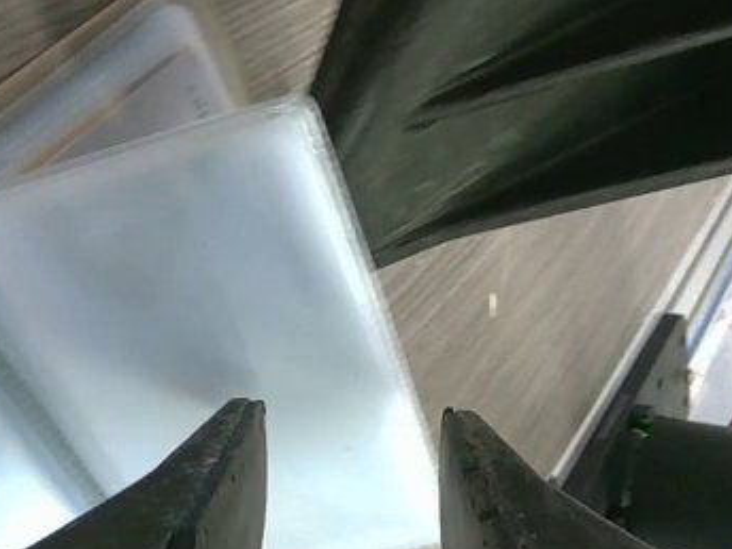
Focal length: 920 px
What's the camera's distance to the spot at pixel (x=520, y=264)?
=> Depth: 0.333 m.
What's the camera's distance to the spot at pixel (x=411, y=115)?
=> Depth: 0.133 m.
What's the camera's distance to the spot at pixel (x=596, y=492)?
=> Depth: 0.397 m.
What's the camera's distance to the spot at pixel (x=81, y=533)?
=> Depth: 0.089 m.
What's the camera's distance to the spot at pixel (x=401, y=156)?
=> Depth: 0.138 m.
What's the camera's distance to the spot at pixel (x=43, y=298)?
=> Depth: 0.142 m.
